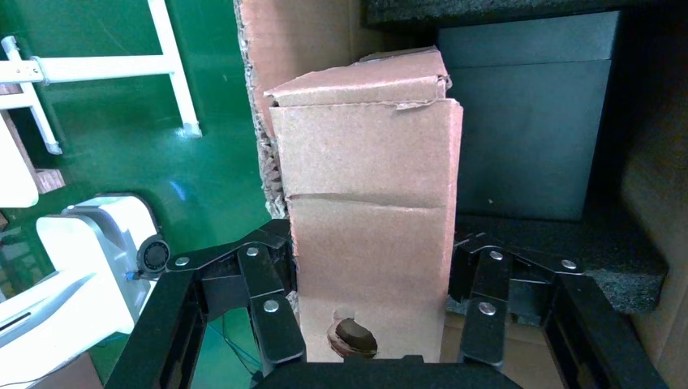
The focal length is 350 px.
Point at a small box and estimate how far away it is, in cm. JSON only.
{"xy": [370, 203], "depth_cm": 12.3}
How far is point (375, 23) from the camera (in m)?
0.321
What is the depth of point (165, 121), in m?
1.415
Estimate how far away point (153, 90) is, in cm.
136.1
